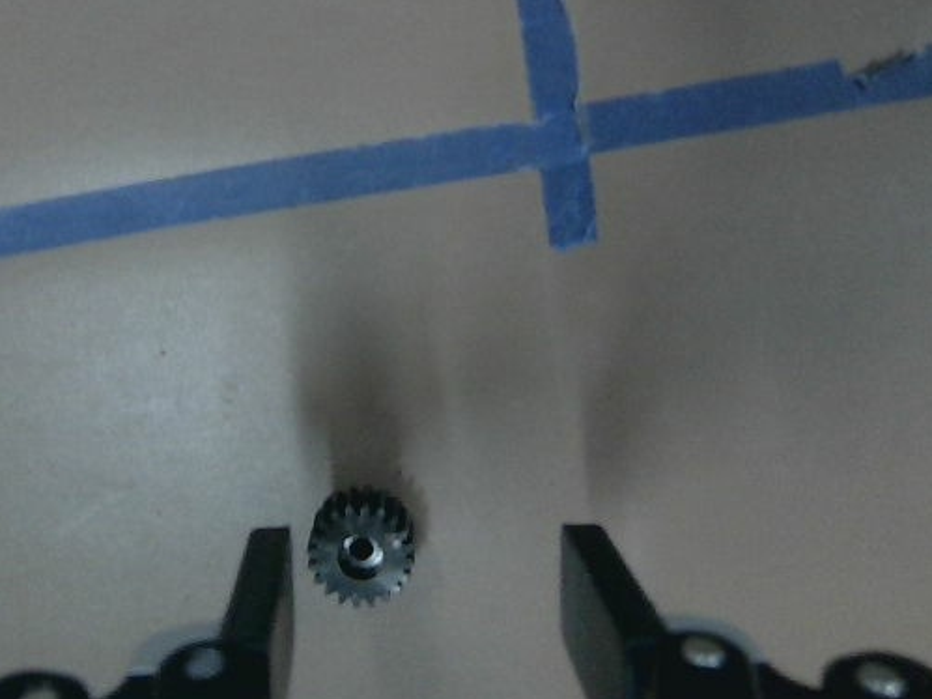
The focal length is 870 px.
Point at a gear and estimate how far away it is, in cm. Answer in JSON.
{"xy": [363, 533], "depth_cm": 17.6}
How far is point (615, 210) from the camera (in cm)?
17.3
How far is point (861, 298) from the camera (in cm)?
17.3
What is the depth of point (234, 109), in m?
0.174
